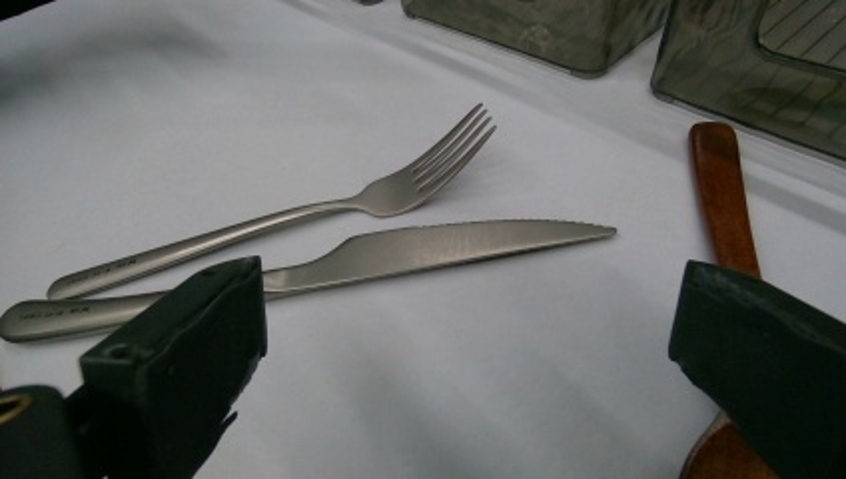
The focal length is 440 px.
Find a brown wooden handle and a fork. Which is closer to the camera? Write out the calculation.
Brown wooden handle: pixel (715, 154), depth ≈ 16.0 cm
Fork: pixel (398, 192), depth ≈ 18.1 cm
Depths: 16.0 < 18.1
Closer: brown wooden handle
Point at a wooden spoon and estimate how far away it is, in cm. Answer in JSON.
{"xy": [723, 458], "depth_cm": 10.5}
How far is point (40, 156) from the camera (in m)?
0.25
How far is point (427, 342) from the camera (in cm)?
14.0
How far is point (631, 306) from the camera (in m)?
0.14
